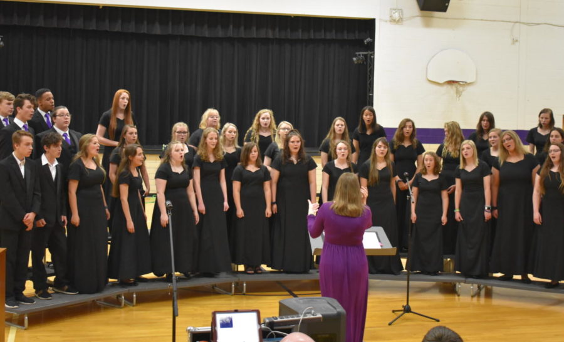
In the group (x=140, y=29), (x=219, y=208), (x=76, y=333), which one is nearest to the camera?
(x=76, y=333)

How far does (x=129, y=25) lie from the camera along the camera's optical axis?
11.4m

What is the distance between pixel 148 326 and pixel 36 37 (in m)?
7.50

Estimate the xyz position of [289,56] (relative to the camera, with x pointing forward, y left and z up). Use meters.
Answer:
(12.30, -0.14, 2.18)

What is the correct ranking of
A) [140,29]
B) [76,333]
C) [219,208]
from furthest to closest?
[140,29], [219,208], [76,333]

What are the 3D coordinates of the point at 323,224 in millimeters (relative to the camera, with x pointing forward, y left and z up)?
(4910, -312, -408)

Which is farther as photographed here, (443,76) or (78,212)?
(443,76)

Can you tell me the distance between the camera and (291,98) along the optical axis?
1244 centimetres

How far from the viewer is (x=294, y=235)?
6977 millimetres

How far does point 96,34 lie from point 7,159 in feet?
21.7

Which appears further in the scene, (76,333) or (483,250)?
(483,250)

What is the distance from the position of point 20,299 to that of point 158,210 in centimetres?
155

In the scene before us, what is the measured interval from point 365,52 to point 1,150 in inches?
296

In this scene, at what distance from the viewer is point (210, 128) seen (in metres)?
6.73

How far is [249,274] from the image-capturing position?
693cm

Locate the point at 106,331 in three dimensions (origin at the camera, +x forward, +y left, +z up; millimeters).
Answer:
(5453, 1480, -1353)

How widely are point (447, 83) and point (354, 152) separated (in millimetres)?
4587

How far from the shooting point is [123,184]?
6168mm

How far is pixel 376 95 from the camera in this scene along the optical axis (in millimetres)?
11859

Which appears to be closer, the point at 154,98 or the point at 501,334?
the point at 501,334

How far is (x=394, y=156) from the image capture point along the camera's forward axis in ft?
25.4

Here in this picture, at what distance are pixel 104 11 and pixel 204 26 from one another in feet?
5.80

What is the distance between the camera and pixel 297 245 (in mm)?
6984
